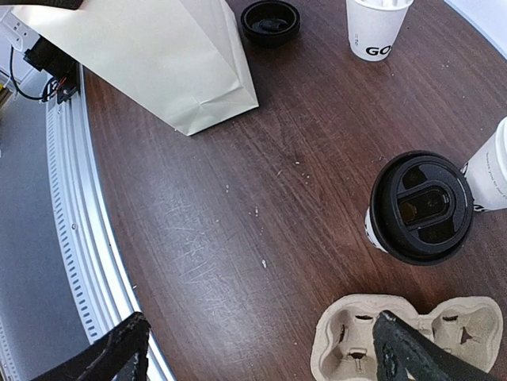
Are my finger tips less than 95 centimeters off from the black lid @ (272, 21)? Yes.
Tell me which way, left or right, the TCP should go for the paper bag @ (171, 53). From what I can see, left.
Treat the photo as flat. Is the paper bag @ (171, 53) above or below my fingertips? In the photo, the paper bag @ (171, 53) is above the fingertips.
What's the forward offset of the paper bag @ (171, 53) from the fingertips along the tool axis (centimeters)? Around 19.3 centimeters to go.
